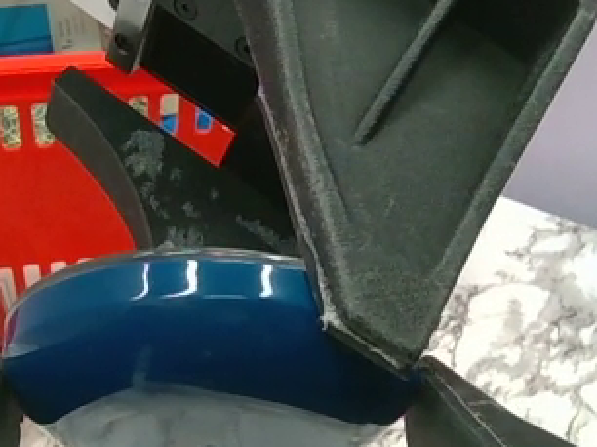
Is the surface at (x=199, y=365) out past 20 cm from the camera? No.
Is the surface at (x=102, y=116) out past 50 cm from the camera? No.
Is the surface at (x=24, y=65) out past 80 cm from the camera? No.
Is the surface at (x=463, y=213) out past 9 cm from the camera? Yes.
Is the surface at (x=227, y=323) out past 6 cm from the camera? Yes.
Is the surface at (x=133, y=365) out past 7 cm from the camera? Yes.
